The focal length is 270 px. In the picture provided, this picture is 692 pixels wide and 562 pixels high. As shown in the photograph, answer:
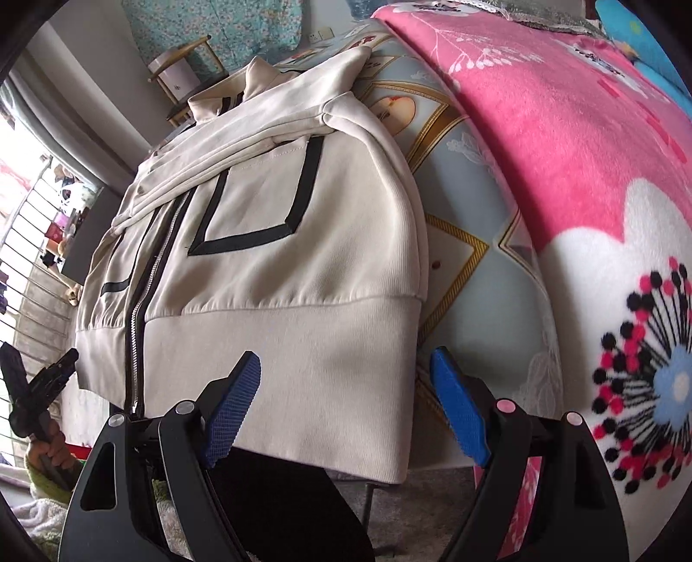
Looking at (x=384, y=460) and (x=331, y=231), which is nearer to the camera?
(x=384, y=460)

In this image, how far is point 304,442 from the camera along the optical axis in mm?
117

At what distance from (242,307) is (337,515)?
22.8 cm

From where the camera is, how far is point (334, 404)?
0.119m

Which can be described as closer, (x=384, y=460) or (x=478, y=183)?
(x=384, y=460)

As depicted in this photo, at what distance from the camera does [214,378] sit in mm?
149

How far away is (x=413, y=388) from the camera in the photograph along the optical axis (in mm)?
114

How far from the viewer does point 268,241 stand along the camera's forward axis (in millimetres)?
186

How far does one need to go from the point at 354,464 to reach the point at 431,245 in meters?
0.118

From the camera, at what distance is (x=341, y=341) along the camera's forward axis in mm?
131

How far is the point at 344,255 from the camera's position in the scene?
0.511 ft

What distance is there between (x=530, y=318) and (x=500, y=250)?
4.0cm

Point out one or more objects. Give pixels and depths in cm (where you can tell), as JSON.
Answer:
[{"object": "pink flowered blanket", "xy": [584, 151]}, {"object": "jacket", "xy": [280, 259], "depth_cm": 17.3}]

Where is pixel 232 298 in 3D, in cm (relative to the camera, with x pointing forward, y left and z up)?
(16.8, 7.3, -0.7)

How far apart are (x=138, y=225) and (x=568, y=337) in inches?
19.02

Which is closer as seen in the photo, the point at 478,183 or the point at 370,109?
the point at 478,183

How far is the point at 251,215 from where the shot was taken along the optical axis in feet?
0.676

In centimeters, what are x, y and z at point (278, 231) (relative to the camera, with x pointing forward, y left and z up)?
(18.7, 4.7, 4.1)
